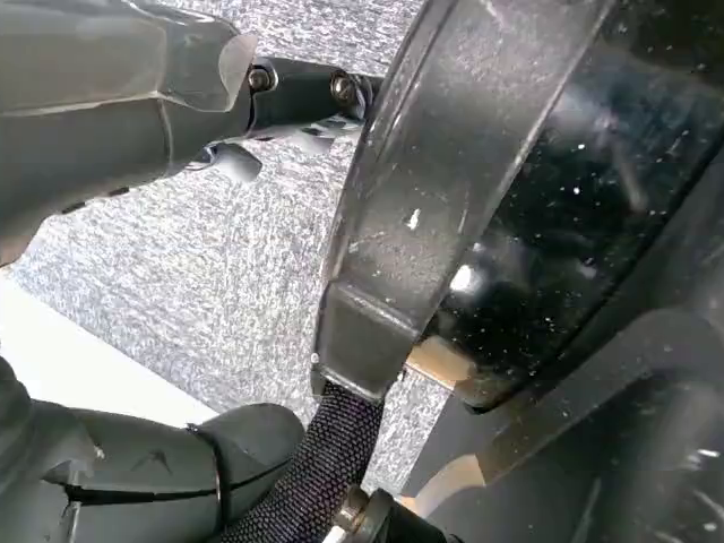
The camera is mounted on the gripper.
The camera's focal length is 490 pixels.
### How far away from the viewer does pixel (493, 346) sit in inches? Just the number.
3.7

### How far away from the viewer does pixel (675, 224) sit in inches? Just the number.
2.8

### How far away from the viewer does pixel (487, 522) sit in inches? Just the number.
3.4

### How far away from the viewer does pixel (390, 130) sit in inches? Just the number.
3.1

### How far away from the viewer does pixel (587, 225) sit in inches? Just the number.
3.0

